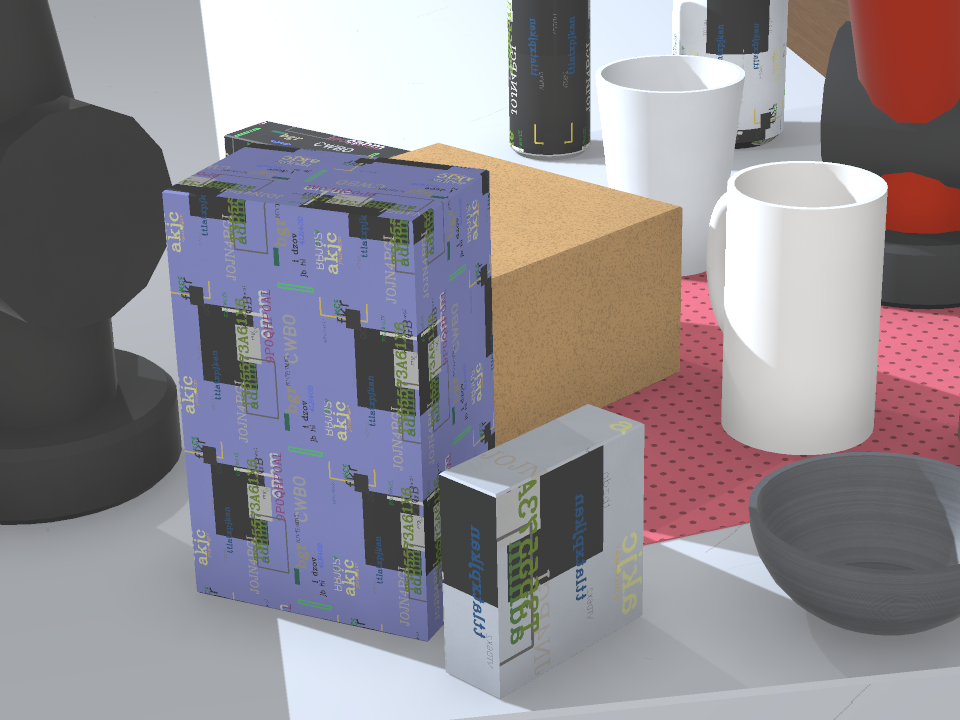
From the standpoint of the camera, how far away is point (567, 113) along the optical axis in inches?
51.01

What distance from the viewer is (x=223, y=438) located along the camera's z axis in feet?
2.49

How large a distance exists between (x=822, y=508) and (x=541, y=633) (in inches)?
5.60

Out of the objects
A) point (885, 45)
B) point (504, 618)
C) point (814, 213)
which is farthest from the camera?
point (885, 45)

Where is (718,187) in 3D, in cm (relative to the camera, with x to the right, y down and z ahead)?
(12.9, -9.3, 109.0)

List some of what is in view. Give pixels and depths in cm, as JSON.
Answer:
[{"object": "box", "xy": [329, 375], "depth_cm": 72.7}, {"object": "cup", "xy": [672, 135], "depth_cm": 106.3}]

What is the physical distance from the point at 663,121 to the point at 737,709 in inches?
16.62

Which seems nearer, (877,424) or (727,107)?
(877,424)

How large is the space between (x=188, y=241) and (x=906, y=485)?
29.7cm

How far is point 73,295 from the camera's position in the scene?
0.83 meters

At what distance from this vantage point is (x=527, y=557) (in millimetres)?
706

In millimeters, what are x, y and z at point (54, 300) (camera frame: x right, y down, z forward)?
(-173, -24, 821)

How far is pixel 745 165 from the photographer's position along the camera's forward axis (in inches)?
50.80

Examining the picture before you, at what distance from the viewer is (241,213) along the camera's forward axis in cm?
71.7

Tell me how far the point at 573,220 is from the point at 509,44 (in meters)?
0.39

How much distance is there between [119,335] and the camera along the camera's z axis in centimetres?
104.5

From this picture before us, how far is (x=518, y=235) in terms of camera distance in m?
0.92
